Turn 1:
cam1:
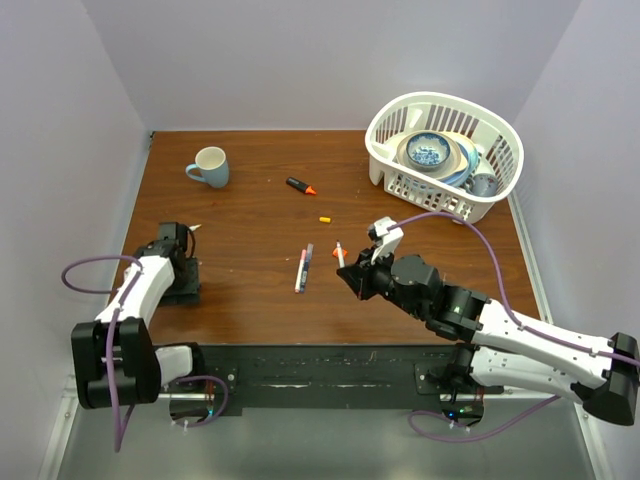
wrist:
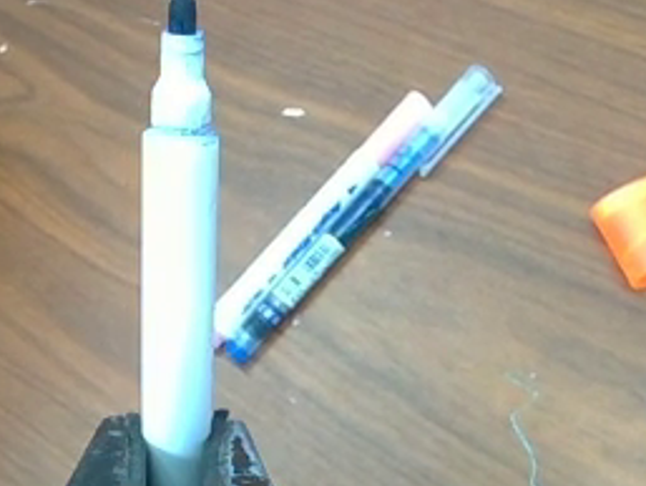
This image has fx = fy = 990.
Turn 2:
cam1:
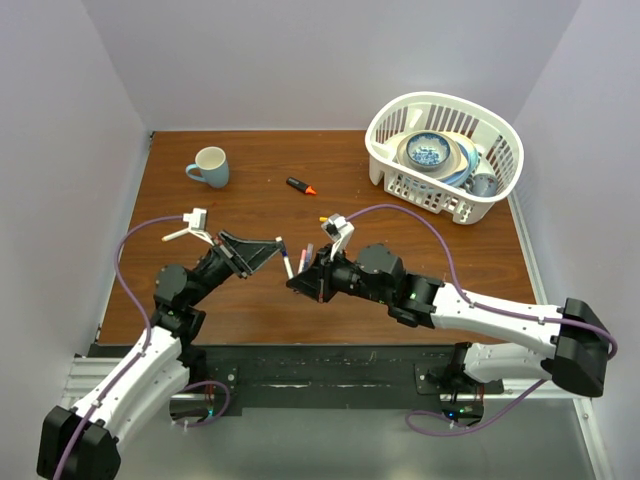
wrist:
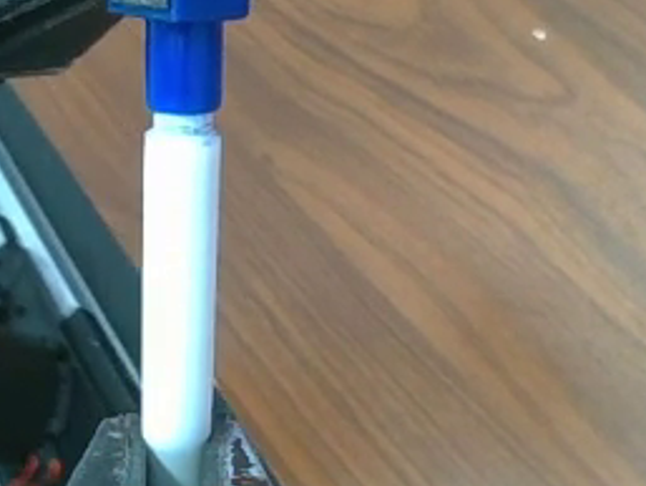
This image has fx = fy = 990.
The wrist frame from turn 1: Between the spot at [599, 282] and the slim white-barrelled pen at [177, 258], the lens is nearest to the slim white-barrelled pen at [177, 258].
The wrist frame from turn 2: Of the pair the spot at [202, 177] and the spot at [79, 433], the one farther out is the spot at [79, 433].
